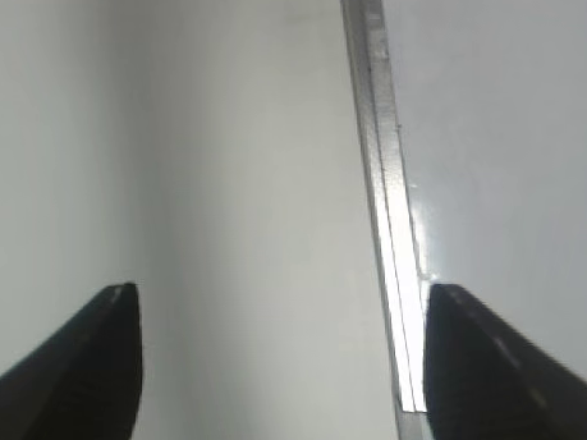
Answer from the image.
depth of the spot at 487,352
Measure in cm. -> 9.3
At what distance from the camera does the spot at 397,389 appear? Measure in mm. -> 324
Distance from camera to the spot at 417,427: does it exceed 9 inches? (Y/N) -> Y
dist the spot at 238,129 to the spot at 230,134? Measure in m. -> 0.005
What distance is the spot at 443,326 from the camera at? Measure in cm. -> 10.7
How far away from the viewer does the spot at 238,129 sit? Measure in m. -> 0.313
